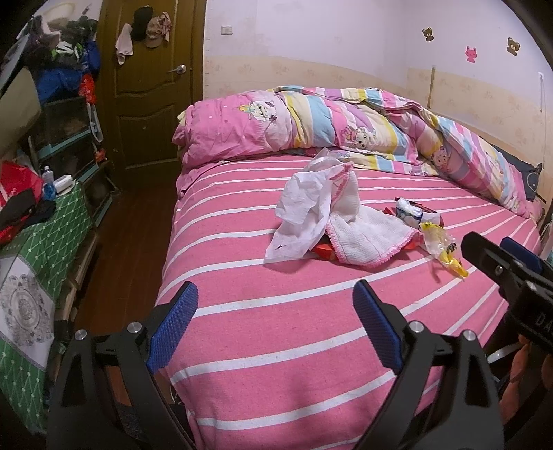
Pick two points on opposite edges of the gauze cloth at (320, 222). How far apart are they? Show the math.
Physical span ~ 15.4 cm
Opposite edges: (285, 185), (361, 265)
Apparent span = sqrt((361 - 285)**2 + (265 - 185)**2) = 110 px
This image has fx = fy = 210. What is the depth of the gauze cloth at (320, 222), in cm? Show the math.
Distance from the camera = focal length * physical span / apparent span = 210 * 15.4 / 110 = 29.4 cm
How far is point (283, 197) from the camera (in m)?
0.30
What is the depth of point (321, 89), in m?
0.79
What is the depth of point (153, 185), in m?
1.57
